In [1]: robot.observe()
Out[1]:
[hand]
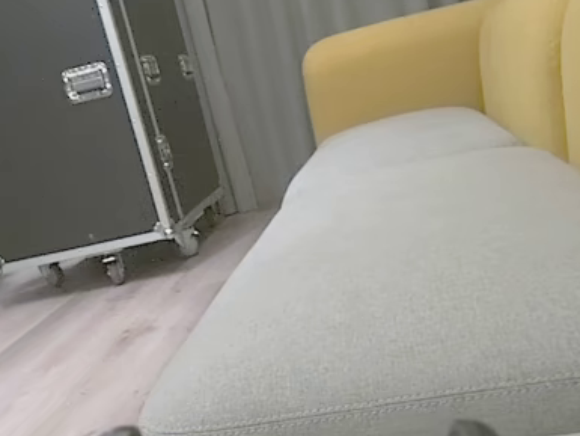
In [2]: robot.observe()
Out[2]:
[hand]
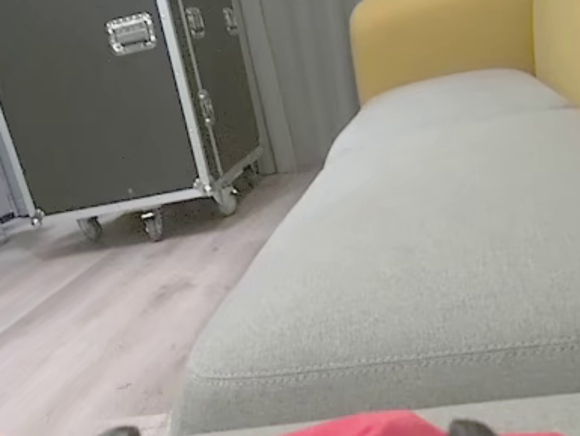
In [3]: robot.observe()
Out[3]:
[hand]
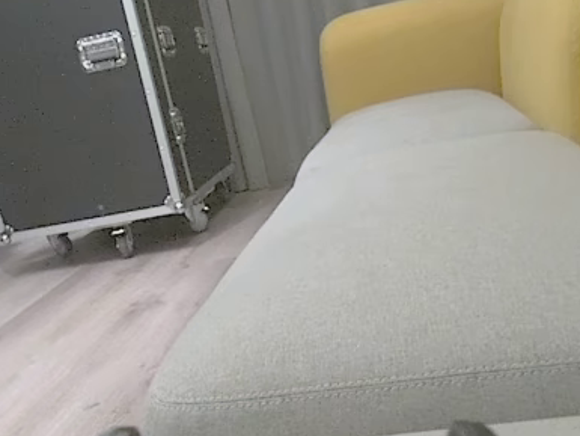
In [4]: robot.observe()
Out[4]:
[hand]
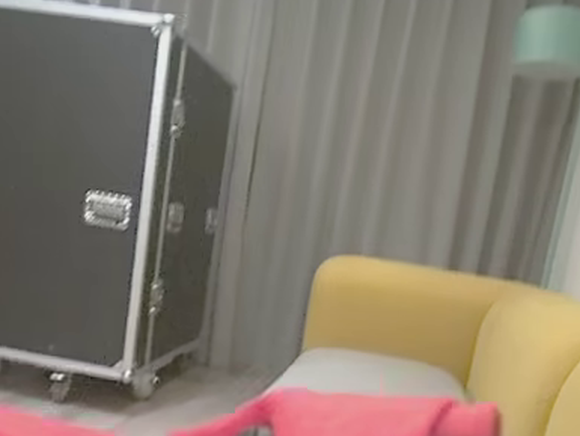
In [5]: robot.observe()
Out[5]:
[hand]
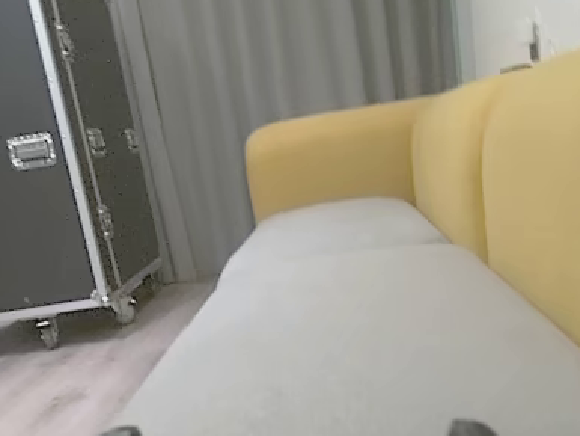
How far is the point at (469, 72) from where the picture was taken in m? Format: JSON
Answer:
{"estimate_m": 3.38}
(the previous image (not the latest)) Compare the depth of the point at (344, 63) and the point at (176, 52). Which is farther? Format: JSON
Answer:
{"estimate": "point at (344, 63)"}
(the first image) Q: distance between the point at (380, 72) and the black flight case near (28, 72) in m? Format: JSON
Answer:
{"estimate_m": 1.19}
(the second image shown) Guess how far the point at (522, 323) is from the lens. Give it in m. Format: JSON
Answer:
{"estimate_m": 0.56}
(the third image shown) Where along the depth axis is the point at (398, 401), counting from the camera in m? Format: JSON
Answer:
{"estimate_m": 0.55}
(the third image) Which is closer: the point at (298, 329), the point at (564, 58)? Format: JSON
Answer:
{"estimate": "point at (298, 329)"}
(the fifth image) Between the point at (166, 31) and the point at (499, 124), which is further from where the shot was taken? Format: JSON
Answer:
{"estimate": "point at (166, 31)"}
